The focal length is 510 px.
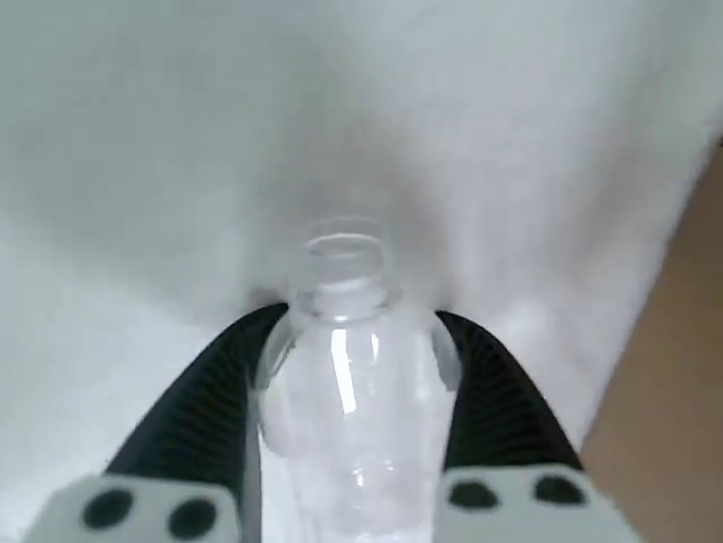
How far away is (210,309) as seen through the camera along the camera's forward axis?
13.6 centimetres

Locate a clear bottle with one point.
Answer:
[345,375]

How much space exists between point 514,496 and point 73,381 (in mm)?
118

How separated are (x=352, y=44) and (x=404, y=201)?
0.128ft

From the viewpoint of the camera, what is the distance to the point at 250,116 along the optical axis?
113 millimetres

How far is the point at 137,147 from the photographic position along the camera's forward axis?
0.112m

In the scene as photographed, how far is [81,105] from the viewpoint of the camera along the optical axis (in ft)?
0.350

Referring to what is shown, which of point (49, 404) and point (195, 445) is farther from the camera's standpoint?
point (49, 404)

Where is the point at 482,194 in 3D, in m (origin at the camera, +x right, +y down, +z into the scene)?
(0.032, -0.020, 0.133)

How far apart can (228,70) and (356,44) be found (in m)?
0.027

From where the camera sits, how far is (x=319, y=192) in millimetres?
126

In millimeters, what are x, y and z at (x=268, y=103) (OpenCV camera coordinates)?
(-20, -36, 112)

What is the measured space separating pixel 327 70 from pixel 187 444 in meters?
0.080

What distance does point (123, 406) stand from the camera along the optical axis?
0.146m

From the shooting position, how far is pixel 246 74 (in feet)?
0.354

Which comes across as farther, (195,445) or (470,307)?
(470,307)

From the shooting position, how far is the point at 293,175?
0.122 m
